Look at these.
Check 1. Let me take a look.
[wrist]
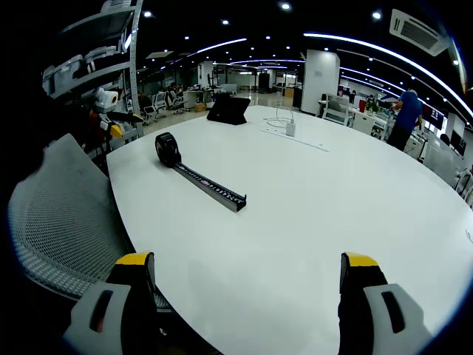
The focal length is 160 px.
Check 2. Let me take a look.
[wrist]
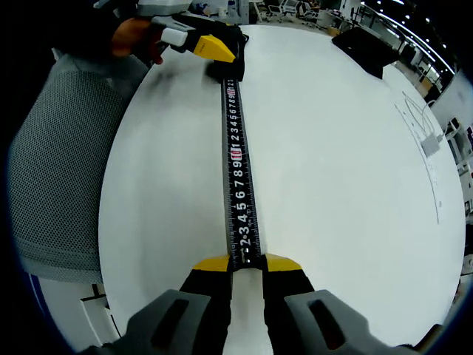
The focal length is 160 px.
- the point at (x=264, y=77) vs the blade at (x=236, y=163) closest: the blade at (x=236, y=163)
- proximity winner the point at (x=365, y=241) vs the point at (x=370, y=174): the point at (x=365, y=241)
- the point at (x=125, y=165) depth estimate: 0.16 m
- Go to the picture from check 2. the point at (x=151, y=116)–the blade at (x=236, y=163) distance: 0.15 m
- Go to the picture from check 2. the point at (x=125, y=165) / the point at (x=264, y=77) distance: 0.24 m
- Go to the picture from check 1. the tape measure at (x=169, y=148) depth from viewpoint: 0.37 m
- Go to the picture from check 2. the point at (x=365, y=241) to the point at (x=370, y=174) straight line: 0.08 m
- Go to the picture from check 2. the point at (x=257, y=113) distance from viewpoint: 0.18 m
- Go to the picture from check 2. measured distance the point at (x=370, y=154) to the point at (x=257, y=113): 0.16 m
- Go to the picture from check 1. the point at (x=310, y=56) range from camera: 3.80 m
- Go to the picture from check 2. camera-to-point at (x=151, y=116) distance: 0.19 m
